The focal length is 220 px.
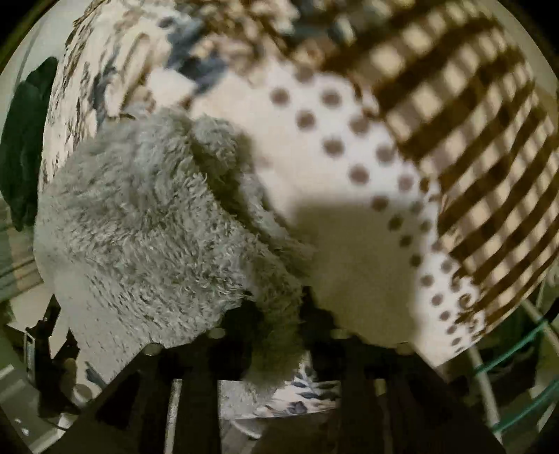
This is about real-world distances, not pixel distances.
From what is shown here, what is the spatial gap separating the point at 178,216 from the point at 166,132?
0.042 metres

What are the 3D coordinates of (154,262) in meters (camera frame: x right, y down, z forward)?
(-0.067, 0.013, 0.101)

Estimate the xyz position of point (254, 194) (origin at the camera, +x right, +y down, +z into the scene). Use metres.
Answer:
(-0.012, -0.021, 0.103)

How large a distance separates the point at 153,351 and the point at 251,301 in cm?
5.2

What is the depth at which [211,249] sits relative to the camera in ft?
0.321

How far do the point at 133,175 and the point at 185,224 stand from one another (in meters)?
0.040

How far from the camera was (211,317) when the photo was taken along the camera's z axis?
107 millimetres

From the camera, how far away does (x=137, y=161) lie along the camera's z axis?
3.42 inches

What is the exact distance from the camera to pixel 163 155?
8.5 centimetres

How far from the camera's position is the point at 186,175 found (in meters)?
0.089

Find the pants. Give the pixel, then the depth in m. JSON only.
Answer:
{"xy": [147, 223], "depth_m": 0.095}

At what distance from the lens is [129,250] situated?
0.321 feet

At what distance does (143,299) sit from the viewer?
0.349ft

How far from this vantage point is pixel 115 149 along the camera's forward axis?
0.086 meters

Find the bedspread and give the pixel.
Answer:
[332,146]

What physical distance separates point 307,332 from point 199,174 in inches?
3.32
